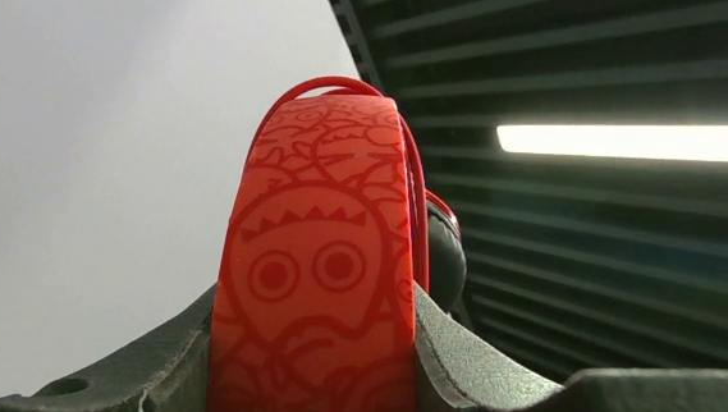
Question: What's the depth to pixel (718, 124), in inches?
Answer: about 66.0 inches

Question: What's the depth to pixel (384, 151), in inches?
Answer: about 4.6 inches

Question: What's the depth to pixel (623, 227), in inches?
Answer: about 82.7 inches

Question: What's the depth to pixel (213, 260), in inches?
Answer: about 29.0 inches

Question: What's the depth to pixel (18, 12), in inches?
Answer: about 23.4 inches

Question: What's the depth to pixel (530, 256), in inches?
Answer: about 100.4 inches

